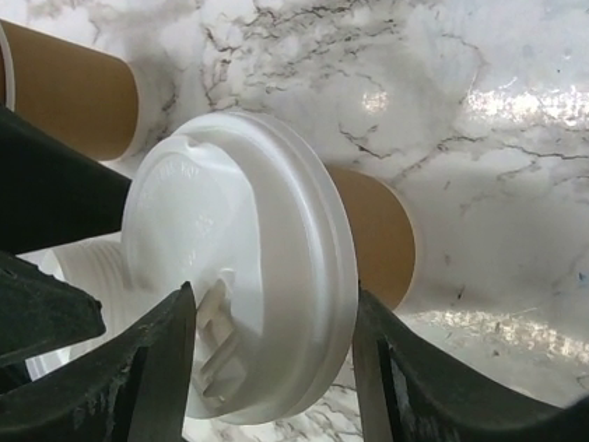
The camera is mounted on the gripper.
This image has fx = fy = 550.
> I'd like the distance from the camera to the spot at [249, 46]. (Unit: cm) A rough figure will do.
29
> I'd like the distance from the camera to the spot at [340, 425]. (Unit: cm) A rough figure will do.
26
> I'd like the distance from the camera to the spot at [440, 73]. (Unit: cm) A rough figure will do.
22
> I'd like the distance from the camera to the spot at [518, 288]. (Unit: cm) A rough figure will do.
20
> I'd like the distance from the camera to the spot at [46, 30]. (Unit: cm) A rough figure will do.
43
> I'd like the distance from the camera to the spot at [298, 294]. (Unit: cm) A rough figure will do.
14
